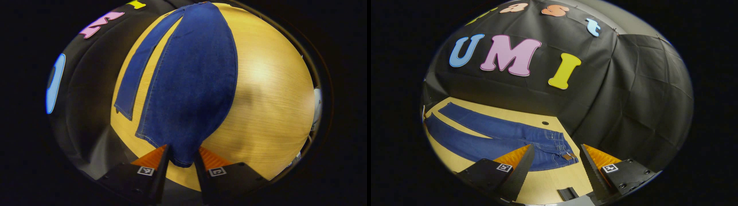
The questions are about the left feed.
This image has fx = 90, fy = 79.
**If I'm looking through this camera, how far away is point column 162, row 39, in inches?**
~9.0 in

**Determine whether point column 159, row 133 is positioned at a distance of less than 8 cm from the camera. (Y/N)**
N

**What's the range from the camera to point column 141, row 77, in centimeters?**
~25.0 cm

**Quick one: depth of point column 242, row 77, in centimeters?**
~10.9 cm

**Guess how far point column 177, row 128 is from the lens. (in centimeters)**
~15.4 cm

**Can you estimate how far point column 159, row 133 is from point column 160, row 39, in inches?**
~13.0 in

